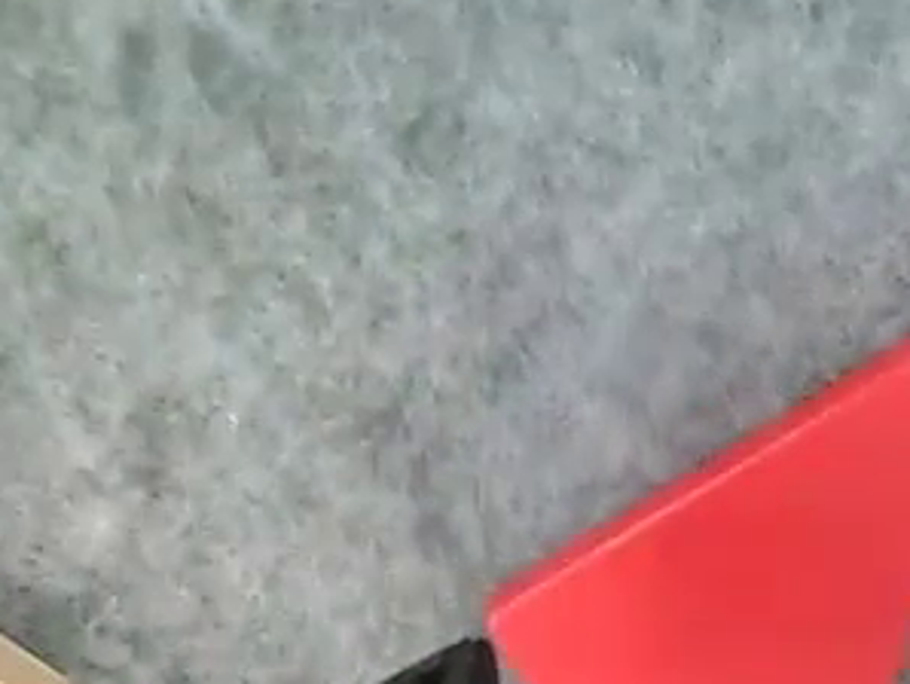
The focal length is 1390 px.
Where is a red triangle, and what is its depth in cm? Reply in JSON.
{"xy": [780, 627], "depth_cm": 17.1}
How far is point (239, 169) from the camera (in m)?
0.156
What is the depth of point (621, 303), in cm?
16.4
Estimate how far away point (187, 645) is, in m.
0.168
